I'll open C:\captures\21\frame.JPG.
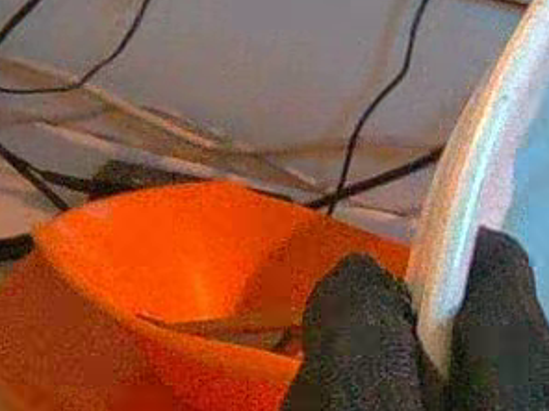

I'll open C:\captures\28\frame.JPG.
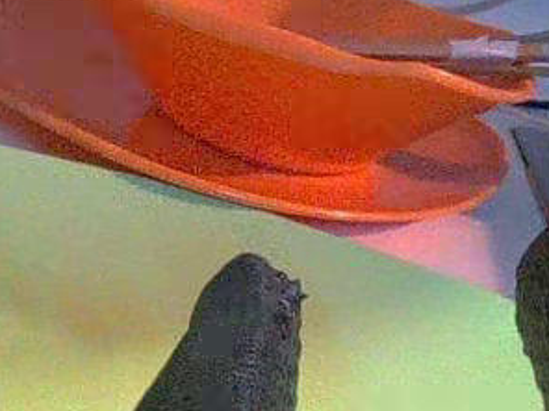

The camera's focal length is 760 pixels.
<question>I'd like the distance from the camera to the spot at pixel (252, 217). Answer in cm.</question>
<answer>22.0 centimetres.</answer>
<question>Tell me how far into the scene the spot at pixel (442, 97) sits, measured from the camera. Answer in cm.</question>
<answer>21.9 centimetres.</answer>
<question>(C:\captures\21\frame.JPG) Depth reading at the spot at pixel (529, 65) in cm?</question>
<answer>8.0 centimetres.</answer>
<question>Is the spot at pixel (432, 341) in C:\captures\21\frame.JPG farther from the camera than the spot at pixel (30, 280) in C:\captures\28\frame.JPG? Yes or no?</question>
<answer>No.</answer>
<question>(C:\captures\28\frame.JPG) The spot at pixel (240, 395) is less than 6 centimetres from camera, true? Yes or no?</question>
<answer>No.</answer>
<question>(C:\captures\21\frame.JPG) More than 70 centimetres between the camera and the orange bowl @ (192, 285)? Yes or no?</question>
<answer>No.</answer>
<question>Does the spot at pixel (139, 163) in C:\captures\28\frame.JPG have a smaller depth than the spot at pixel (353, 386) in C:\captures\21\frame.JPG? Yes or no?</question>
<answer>No.</answer>
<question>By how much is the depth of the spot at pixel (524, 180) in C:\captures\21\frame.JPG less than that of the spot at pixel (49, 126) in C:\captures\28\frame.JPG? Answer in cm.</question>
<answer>11.7 centimetres.</answer>
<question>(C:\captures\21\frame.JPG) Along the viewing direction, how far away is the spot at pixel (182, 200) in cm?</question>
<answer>38.2 centimetres.</answer>
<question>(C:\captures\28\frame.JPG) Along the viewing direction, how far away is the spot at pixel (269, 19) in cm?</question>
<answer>35.5 centimetres.</answer>
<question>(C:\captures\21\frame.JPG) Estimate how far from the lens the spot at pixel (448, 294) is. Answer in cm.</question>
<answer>7.8 centimetres.</answer>
